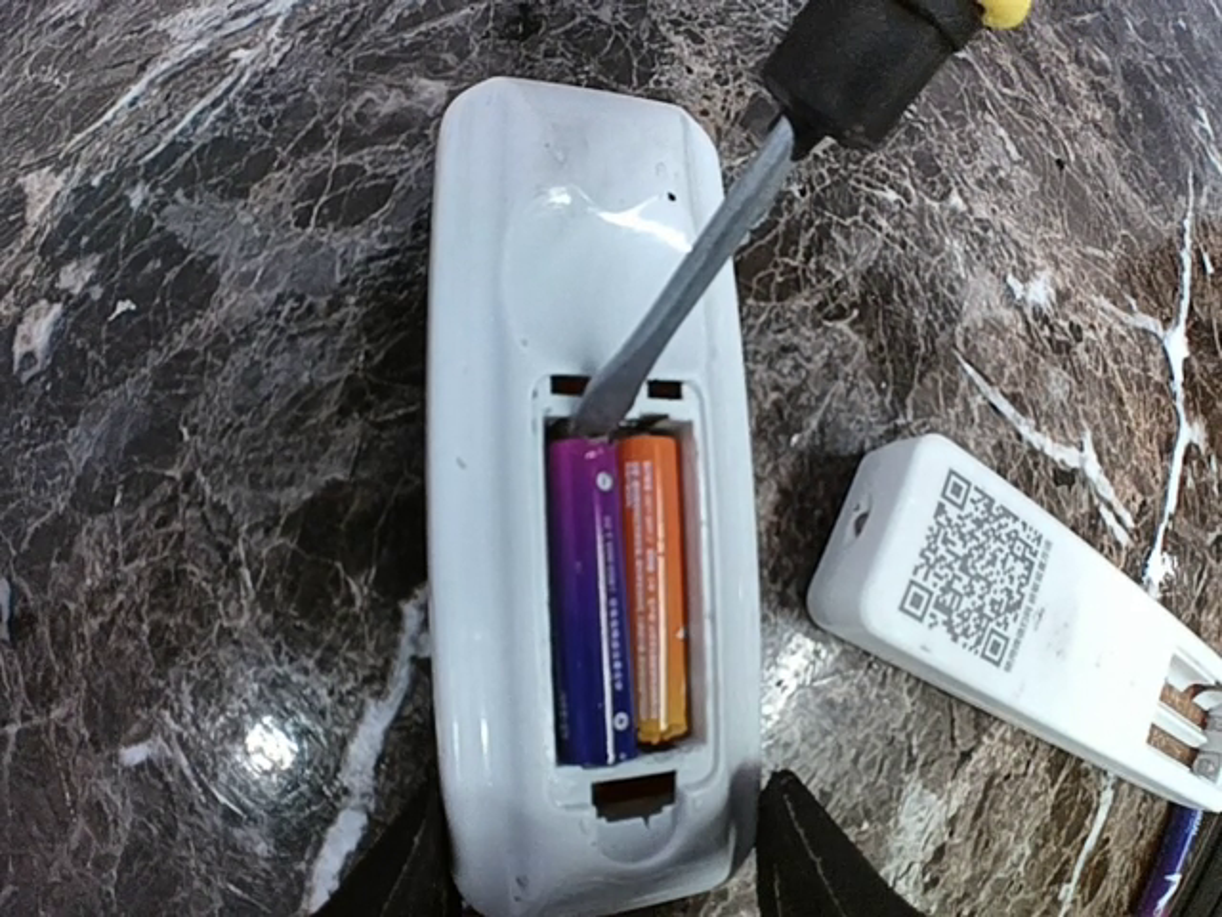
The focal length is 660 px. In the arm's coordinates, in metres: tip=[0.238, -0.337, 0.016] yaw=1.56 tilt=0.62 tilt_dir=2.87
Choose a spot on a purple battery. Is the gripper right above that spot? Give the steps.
Purple battery: pixel (596, 725)
Spot straight below the gripper: (610, 808)
Error right in the picture ≈ -0.004 m
Error up in the picture ≈ 0.018 m
Picture right, in the arm's axes = (cos(yaw), sin(yaw)) = (cos(1.56), sin(1.56)) = (0.011, 1.000)
Picture up, in the arm's axes = (-sin(yaw), cos(yaw)) = (-1.000, 0.011)
Move = error right · picture right + error up · picture up = -0.004 · (0.011, 1.000) + 0.018 · (-1.000, 0.011) = (-0.018, -0.004) m
Goal = tip + move = (0.238, -0.337) + (-0.018, -0.004) = (0.220, -0.341) m
Length of the move = √((-0.018)² + (-0.004)²) = 0.018 m
Lined up (within 0.02 m)? 0.018 < 0.02, so yes
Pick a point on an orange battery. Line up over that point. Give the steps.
Orange battery: pixel (646, 457)
Spot straight below the gripper: (610, 808)
Error right in the picture ≈ 0.003 m
Error up in the picture ≈ 0.053 m
Picture right, in the arm's axes = (cos(yaw), sin(yaw)) = (cos(1.56), sin(1.56)) = (0.011, 1.000)
Picture up, in the arm's axes = (-sin(yaw), cos(yaw)) = (-1.000, 0.011)
Move = error right · picture right + error up · picture up = 0.003 · (0.011, 1.000) + 0.053 · (-1.000, 0.011) = (-0.053, 0.004) m
Goal = tip + move = (0.238, -0.337) + (-0.053, 0.004) = (0.185, -0.333) m
Length of the move = √((-0.053)² + 0.004²) = 0.053 m
Lined up before moving (within 0.02 m)? 0.053 ≥ 0.02, so no
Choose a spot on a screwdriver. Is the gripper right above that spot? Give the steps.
Screwdriver: pixel (850, 65)
Spot straight below the gripper: (610, 808)
Error right in the picture ≈ 0.010 m
Error up in the picture ≈ 0.078 m
Picture right, in the arm's axes = (cos(yaw), sin(yaw)) = (cos(1.56), sin(1.56)) = (0.011, 1.000)
Picture up, in the arm's axes = (-sin(yaw), cos(yaw)) = (-1.000, 0.011)
Move = error right · picture right + error up · picture up = 0.010 · (0.011, 1.000) + 0.078 · (-1.000, 0.011) = (-0.078, 0.011) m
Goal = tip + move = (0.238, -0.337) + (-0.078, 0.011) = (0.160, -0.326) m
Length of the move = √((-0.078)² + 0.011²) = 0.079 m
Lined up (within 0.02 m)? 0.079 ≥ 0.02, so no
